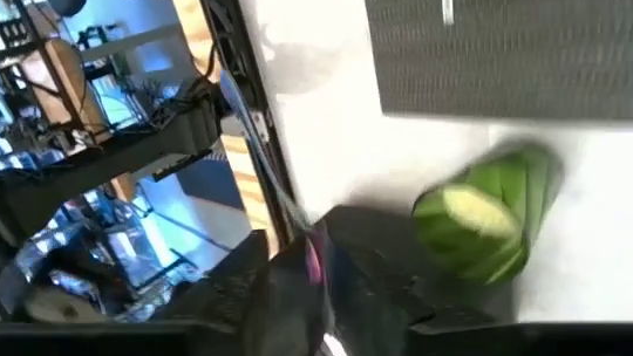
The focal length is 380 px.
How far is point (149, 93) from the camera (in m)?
2.53
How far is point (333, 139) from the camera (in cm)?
53.7
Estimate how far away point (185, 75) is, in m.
2.11
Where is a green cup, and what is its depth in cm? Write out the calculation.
Pixel: (487, 212)
Endpoints: (468, 167), (524, 266)
Apparent size = √((524 - 468)² + (266 - 167)²) = 114 px
Physical size ≈ 8.3 cm
Depth = focal length × physical size / apparent size = 380 × 8.3 / 114 = 27.7 cm
